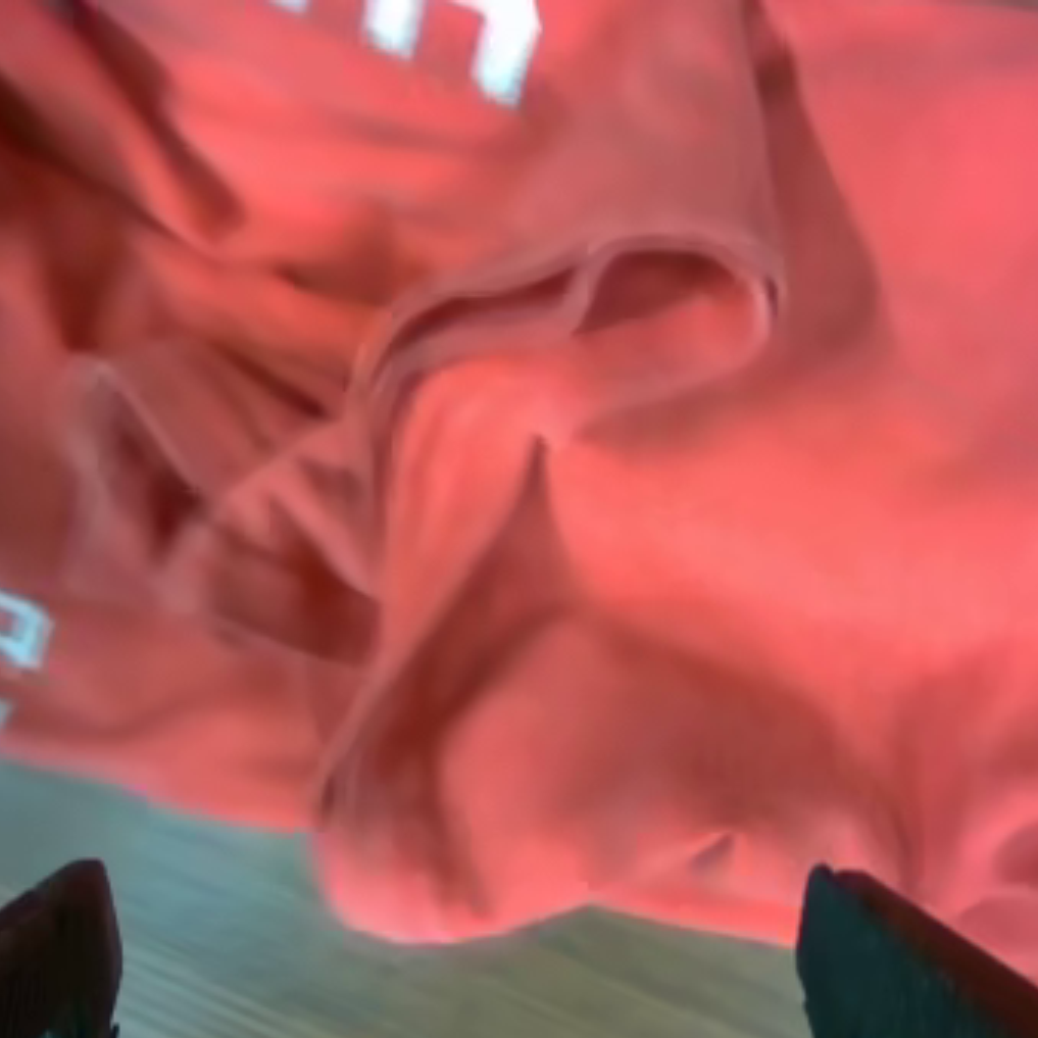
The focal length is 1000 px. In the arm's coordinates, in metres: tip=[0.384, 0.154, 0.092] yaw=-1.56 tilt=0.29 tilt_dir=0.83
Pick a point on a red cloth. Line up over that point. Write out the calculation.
Red cloth: at (635, 454)
Where the gripper would land: (589, 633)
Gap right in the image ≈ 0.007 m
Gap up in the image ≈ 0.033 m
Image right, in the arm's axes = (cos(yaw), sin(yaw)) = (cos(-1.56), sin(-1.56)) = (0.011, -1.000)
Image up, in the arm's axes = (-sin(yaw), cos(yaw)) = (1.000, 0.011)
Move = gap right × image right + gap up × image up = 0.007 × (0.011, -1.000) + 0.033 × (1.000, 0.011) = (0.033, -0.007) m
Goal = tip + move = (0.384, 0.154) + (0.033, -0.007) = (0.417, 0.147) m
Length of the move = √(0.033² + (-0.007)²) = 0.034 m
Lined up before the move (within 0.02 m)? 0.034 ≥ 0.02, so no
